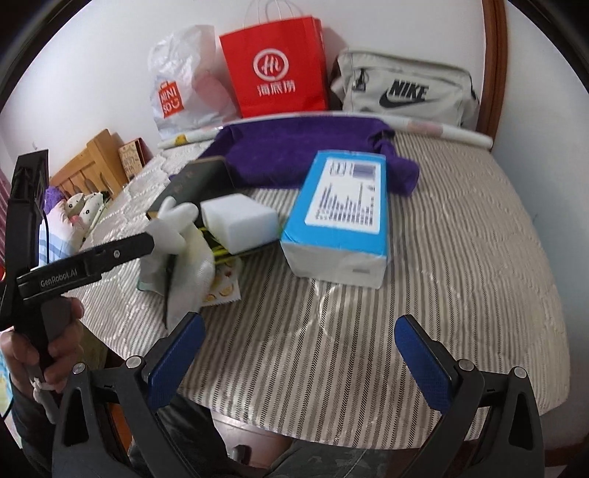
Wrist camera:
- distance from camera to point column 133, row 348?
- Looks like 0.197 m.
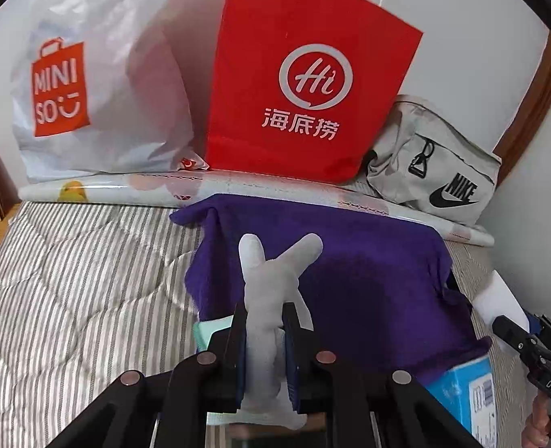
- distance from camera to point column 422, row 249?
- Looks like 0.318 m.
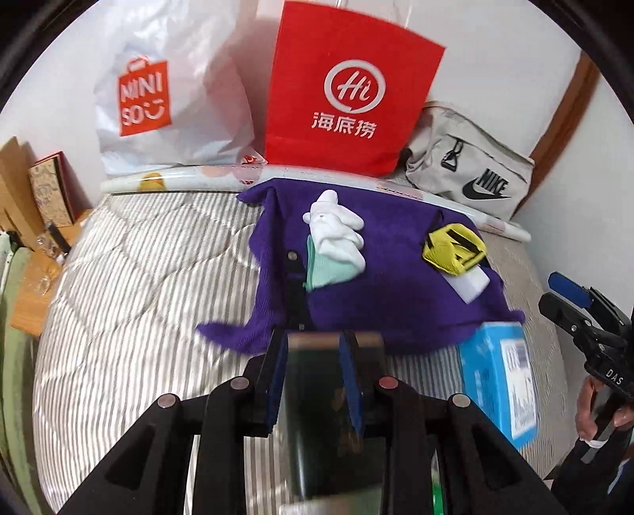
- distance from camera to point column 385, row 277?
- Looks like 0.285 m.
